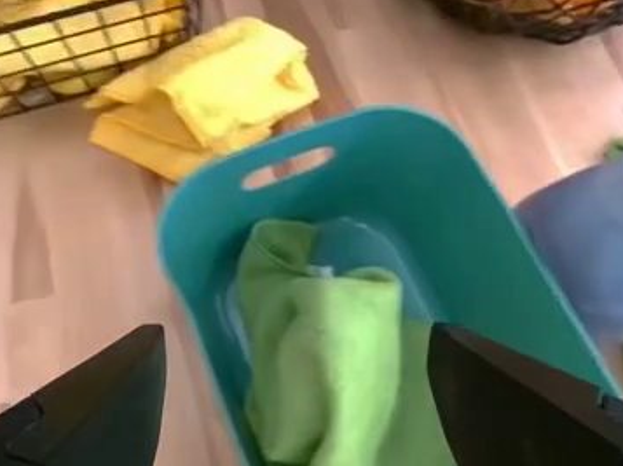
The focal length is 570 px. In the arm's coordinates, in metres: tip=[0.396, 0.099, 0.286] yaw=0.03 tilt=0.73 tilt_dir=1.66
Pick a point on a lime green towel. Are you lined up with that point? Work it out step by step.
Lime green towel: at (328, 374)
Spot straight below the gripper: (291, 426)
Offset right in the image: about 0.018 m
Offset up in the image: about 0.023 m
Image right, in the arm's axes = (cos(yaw), sin(yaw)) = (cos(0.03), sin(0.03)) = (1.000, 0.030)
Image up, in the arm's axes = (-sin(yaw), cos(yaw)) = (-0.030, 1.000)
Move = offset right * image right + offset up * image up = 0.018 * (1.000, 0.030) + 0.023 * (-0.030, 1.000) = (0.017, 0.024) m
Target = tip + move = (0.396, 0.099) + (0.017, 0.024) = (0.413, 0.123) m
Distance to move = sqrt(0.017^2 + 0.024^2) = 0.029 m
Lined up (within 0.02 m)? 0.029 >= 0.02, so no
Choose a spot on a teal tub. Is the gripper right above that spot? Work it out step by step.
Teal tub: at (208, 217)
Spot straight below the gripper: (291, 426)
Offset right in the image: about -0.049 m
Offset up in the image: about 0.127 m
Image right, in the arm's axes = (cos(yaw), sin(yaw)) = (cos(0.03), sin(0.03)) = (1.000, 0.030)
Image up, in the arm's axes = (-sin(yaw), cos(yaw)) = (-0.030, 1.000)
Move = offset right * image right + offset up * image up = -0.049 * (1.000, 0.030) + 0.127 * (-0.030, 1.000) = (-0.053, 0.126) m
Target = tip + move = (0.396, 0.099) + (-0.053, 0.126) = (0.343, 0.225) m
Distance to move = sqrt((-0.053)^2 + 0.126^2) = 0.137 m
Lined up (within 0.02 m)? 0.137 >= 0.02, so no
